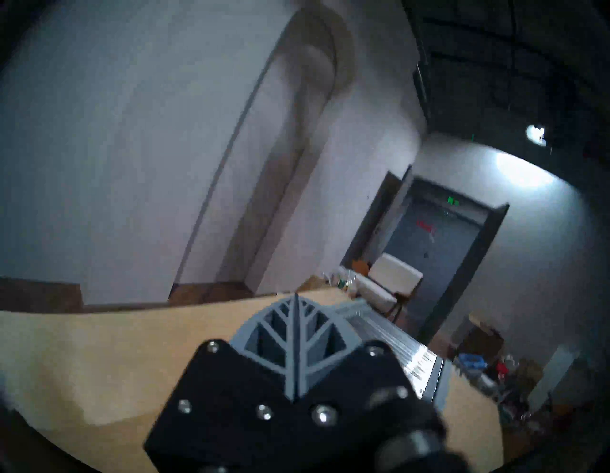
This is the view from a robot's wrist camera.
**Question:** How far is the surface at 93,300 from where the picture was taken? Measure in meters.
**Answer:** 1.09 metres.

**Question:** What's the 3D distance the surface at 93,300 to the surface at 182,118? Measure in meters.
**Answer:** 1.08 metres.

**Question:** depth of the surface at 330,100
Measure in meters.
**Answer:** 1.88 metres.

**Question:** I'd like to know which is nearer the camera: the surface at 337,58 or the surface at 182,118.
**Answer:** The surface at 182,118.

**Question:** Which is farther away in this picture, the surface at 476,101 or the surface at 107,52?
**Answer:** The surface at 476,101.

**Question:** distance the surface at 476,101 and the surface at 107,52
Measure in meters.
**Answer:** 5.23 metres.

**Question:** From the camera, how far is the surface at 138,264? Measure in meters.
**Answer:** 1.21 metres.

